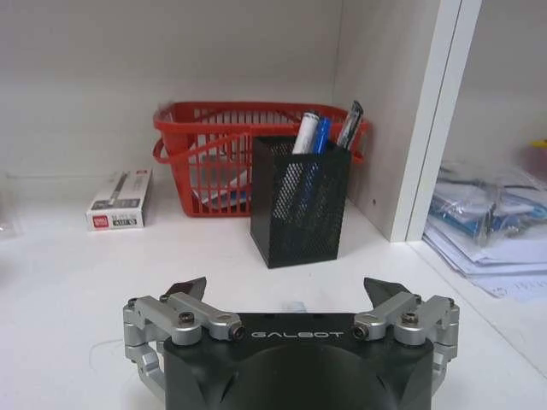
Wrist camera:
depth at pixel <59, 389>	7.6in.
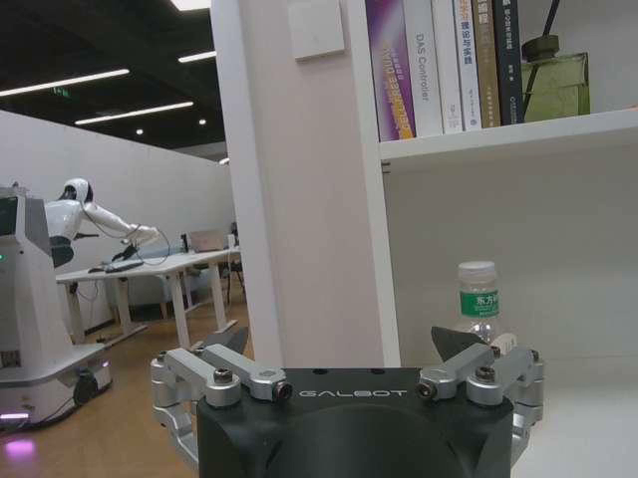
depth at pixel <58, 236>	96.8in.
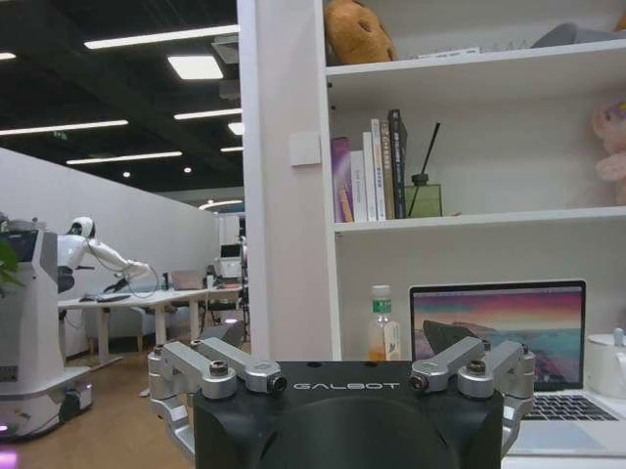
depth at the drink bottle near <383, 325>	32.8in.
